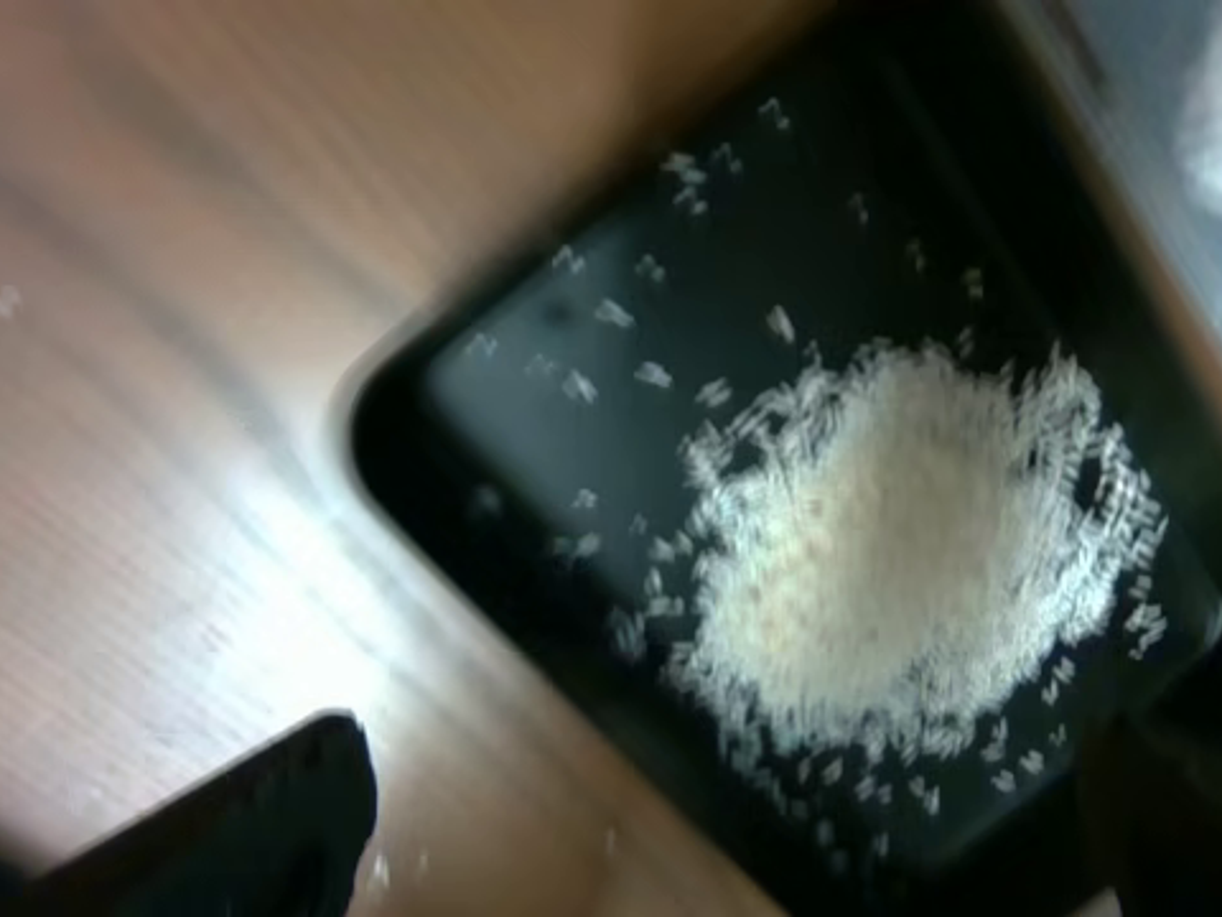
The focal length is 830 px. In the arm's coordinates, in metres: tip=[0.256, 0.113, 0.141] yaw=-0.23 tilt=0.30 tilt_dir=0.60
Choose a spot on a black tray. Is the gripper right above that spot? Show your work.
Black tray: pixel (843, 194)
Spot straight below the gripper: (609, 451)
Error right in the picture ~ 0.068 m
Error up in the picture ~ 0.073 m
Picture right, in the arm's axes = (cos(yaw), sin(yaw)) = (cos(-0.23), sin(-0.23)) = (0.974, -0.228)
Picture up, in the arm's axes = (-sin(yaw), cos(yaw)) = (0.228, 0.974)
Move = error right * picture right + error up * picture up = 0.068 * (0.974, -0.228) + 0.073 * (0.228, 0.974) = (0.083, 0.056) m
Target = tip + move = (0.256, 0.113) + (0.083, 0.056) = (0.339, 0.169) m
Length of the move = sqrt(0.083**2 + 0.056**2) = 0.100 m
Lined up (within 0.02 m)? 0.100 >= 0.02, so no
